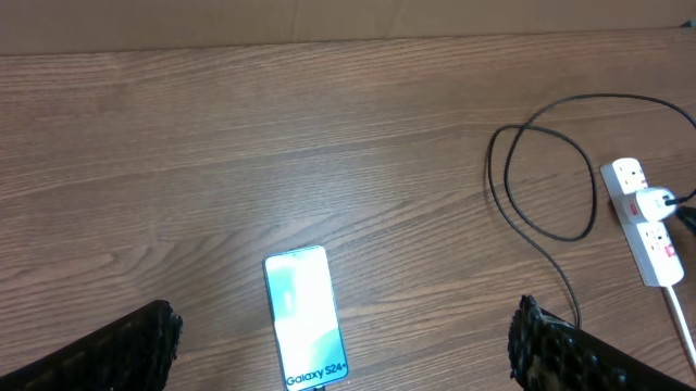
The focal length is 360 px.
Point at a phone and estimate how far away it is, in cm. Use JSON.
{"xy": [298, 277], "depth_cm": 43.0}
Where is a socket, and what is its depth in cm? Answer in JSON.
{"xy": [658, 262], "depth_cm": 54.6}
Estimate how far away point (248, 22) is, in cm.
45.5
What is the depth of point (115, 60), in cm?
44.6
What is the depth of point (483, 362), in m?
0.469
